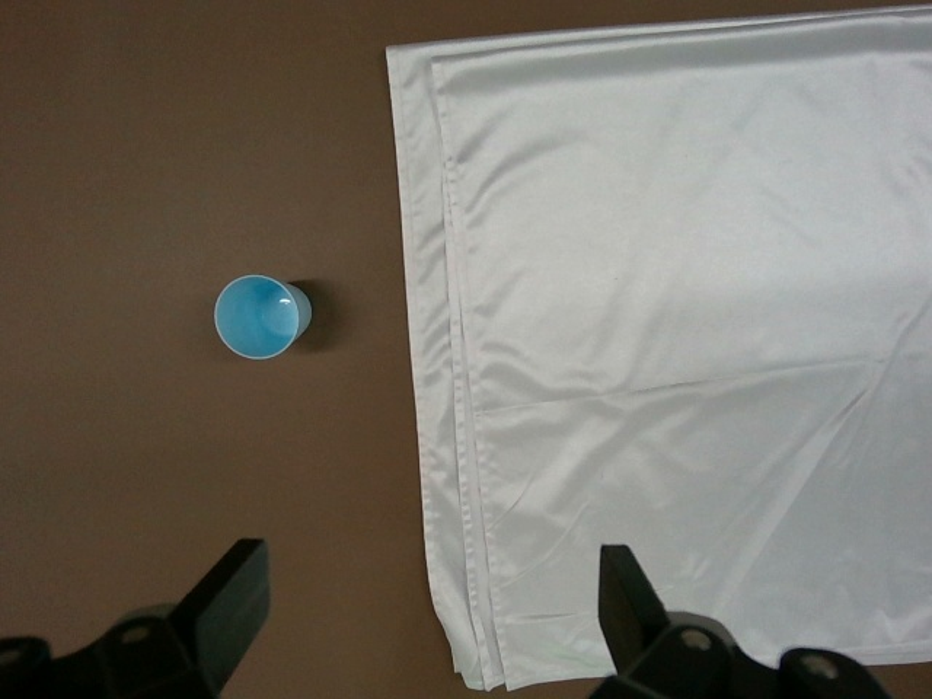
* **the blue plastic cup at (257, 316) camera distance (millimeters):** 581
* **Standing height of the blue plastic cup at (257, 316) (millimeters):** 71
